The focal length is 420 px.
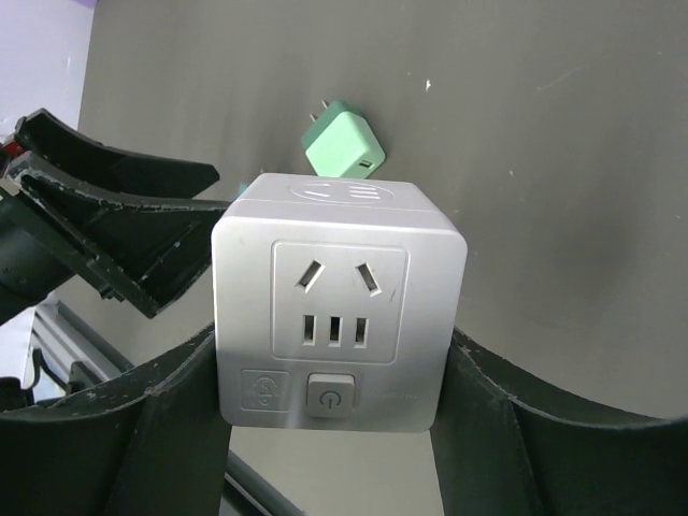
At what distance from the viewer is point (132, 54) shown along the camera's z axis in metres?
0.521

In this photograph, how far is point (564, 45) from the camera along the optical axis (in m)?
0.207

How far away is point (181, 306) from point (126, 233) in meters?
0.210

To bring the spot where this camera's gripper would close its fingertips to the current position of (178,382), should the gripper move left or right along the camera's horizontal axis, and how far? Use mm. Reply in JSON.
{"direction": "left", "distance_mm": 29}

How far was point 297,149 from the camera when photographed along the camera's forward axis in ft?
1.060

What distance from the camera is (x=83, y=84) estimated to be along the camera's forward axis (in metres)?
0.658

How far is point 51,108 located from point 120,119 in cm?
20.8

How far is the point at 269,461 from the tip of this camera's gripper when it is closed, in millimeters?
228

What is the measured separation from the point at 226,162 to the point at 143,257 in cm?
17.3

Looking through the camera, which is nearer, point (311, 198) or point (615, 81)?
point (311, 198)

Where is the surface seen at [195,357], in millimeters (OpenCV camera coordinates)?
(-35, 22, 98)

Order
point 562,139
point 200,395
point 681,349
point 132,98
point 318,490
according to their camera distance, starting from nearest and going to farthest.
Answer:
point 200,395 → point 681,349 → point 562,139 → point 318,490 → point 132,98

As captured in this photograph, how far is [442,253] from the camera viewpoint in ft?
0.313

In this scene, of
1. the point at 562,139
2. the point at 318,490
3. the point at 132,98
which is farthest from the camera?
the point at 132,98

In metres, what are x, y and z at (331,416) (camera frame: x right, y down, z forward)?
(-0.003, 0.039, 0.107)

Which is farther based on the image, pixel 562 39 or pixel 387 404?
pixel 562 39

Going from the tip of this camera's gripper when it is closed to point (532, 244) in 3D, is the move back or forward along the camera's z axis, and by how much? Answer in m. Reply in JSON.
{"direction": "forward", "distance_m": 0.062}

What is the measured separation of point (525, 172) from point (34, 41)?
0.729 m

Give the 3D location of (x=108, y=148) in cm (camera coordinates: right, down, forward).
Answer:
(-16.3, -7.8, 28.9)

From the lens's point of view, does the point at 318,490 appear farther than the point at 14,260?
Yes

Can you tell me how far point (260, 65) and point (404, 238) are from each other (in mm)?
322

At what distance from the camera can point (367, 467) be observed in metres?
0.267

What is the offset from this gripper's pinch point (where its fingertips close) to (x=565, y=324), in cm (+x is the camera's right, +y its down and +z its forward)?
(11.0, 1.0, 5.1)

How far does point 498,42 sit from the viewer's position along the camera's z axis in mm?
228

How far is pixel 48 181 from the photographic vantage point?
0.609 ft

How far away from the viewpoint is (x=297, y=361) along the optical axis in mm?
103

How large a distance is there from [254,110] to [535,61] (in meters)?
0.229
